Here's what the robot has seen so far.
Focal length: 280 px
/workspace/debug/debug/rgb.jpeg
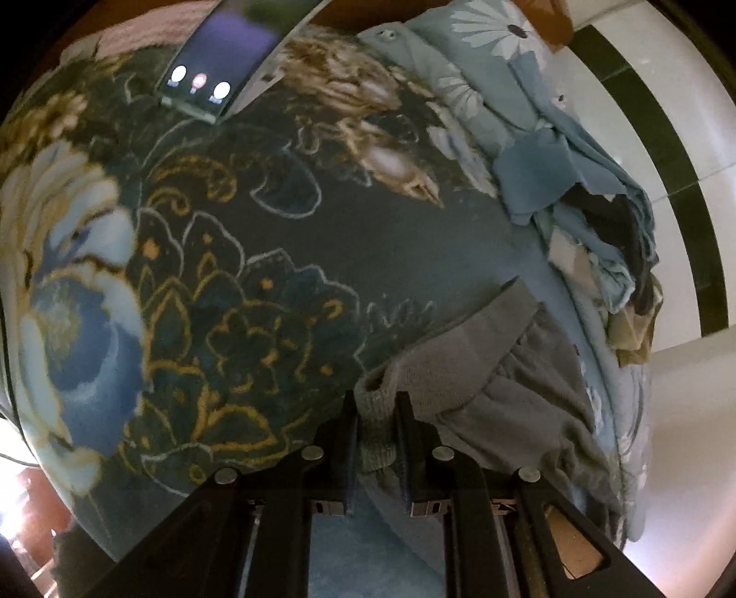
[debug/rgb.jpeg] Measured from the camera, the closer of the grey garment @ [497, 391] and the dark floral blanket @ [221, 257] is the dark floral blanket.
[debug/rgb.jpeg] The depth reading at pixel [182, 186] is 125 mm.
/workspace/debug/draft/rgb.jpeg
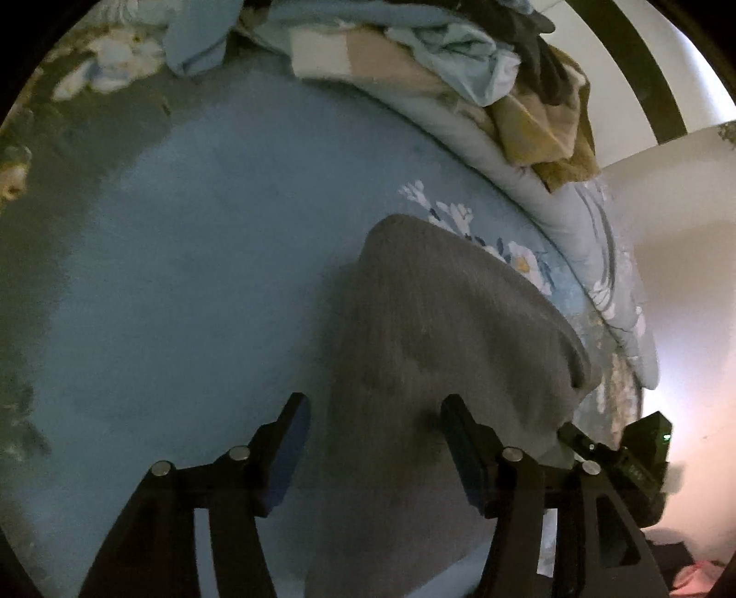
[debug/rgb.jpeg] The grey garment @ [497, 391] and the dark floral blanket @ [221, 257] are 215 mm apart.
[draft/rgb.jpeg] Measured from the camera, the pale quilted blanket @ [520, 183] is 281 mm away.
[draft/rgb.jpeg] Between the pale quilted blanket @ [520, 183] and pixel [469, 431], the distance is 317 mm.
